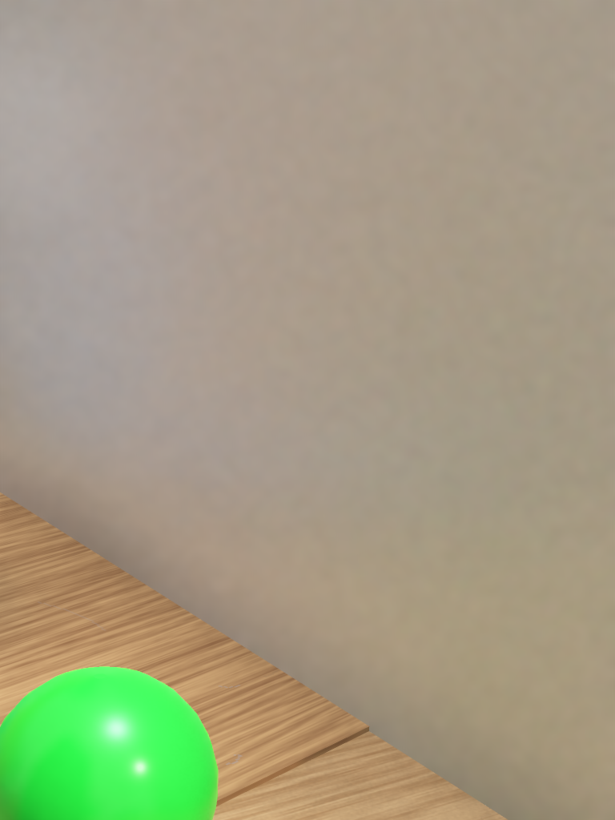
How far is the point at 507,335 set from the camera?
0.26 m

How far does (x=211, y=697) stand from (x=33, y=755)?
0.330 ft

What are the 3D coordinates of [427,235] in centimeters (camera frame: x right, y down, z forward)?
(2.3, -3.4, 27.7)

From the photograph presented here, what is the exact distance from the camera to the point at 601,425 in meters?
0.24

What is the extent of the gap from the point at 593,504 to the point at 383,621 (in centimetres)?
7.1

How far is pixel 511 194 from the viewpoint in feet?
0.84

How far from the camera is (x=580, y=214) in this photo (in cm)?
24.2

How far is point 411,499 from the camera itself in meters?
0.29

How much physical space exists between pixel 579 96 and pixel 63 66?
20.3cm

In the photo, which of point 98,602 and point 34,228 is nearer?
point 98,602

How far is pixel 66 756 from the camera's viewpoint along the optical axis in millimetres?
225

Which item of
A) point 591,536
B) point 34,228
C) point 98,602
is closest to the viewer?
point 591,536

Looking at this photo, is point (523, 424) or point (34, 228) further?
point (34, 228)

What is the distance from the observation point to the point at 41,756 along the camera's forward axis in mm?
226

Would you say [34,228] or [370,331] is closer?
[370,331]

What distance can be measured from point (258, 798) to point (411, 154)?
0.13 metres

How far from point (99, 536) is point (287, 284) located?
0.425 ft

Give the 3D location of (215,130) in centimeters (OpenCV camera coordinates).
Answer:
(-2.2, -6.6, 33.7)

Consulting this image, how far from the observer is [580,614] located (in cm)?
25.3

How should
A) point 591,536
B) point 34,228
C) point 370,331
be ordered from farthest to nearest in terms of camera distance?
point 34,228 > point 370,331 > point 591,536

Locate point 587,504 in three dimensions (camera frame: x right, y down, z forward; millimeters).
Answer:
(49, 16, 249)

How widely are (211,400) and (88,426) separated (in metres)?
0.07

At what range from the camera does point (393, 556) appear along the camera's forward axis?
0.975 ft
